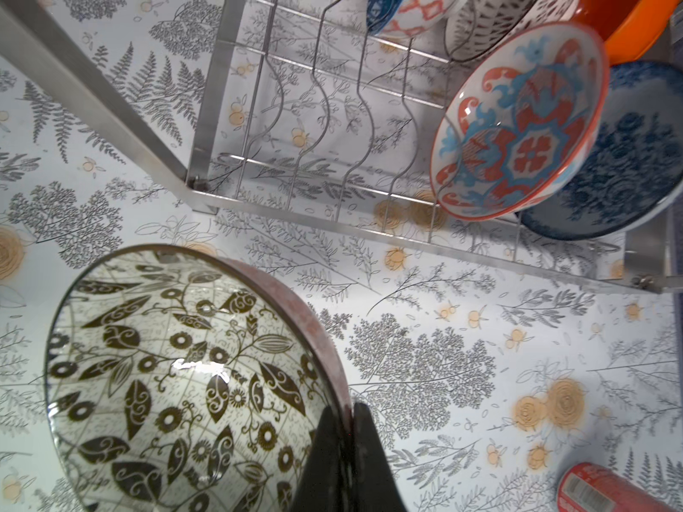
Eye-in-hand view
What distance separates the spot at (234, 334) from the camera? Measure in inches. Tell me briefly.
Roughly 5.4 inches.
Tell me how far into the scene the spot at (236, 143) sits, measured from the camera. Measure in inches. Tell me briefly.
10.2 inches, roughly.
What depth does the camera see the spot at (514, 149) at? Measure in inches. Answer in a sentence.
The camera is 8.8 inches from the spot at (514, 149).
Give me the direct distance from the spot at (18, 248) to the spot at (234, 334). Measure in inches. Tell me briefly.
Around 8.9 inches.
